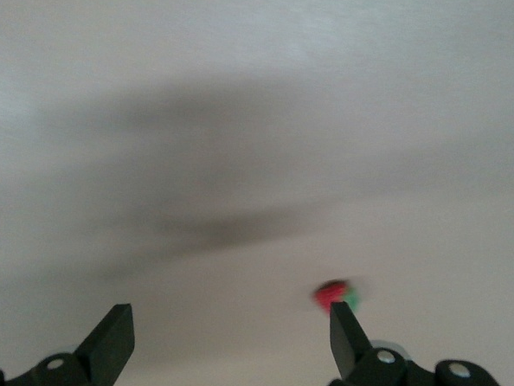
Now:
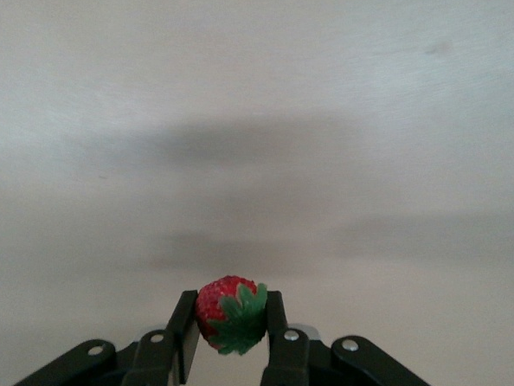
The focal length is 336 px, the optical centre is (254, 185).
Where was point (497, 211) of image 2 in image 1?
[88, 158]
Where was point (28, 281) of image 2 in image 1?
out of view
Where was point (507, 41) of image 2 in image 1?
[38, 14]
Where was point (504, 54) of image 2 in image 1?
[41, 25]
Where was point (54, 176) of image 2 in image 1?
out of view
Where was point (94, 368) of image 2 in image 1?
on the gripper
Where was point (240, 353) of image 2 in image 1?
out of view
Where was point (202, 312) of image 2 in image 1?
moved
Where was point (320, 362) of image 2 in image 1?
on the gripper
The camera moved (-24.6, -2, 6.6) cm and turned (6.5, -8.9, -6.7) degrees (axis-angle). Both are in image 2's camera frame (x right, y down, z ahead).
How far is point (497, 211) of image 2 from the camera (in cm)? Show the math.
Same point in image 1: (88, 158)
Lens distortion: small
With the camera's turn undone = (88, 158) rotated by (-6.5, 8.9, 6.7) degrees = (151, 182)
Disparity in x = 151 − 497 = -346 px
Pixels from centre = 151 − 254 = -103 px
Depth = (focal length × move right − pixels from centre × move ahead) ÷ disparity = (336 × (-24.6) − (-103) × 6.6) ÷ (-346) = (-8265.6 − (-679.8)) ÷ (-346) = -7585.8 ÷ (-346) = 21.9 cm
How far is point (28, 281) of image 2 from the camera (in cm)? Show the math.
Same point in image 1: out of view, so can't triangulate
Depth by eye ≈ 29.7 cm
